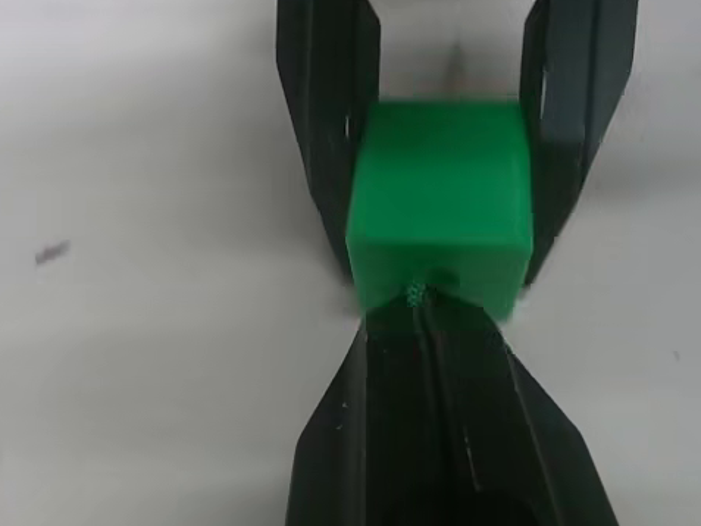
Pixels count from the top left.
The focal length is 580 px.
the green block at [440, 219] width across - 27 mm.
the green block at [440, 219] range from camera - 87 mm.
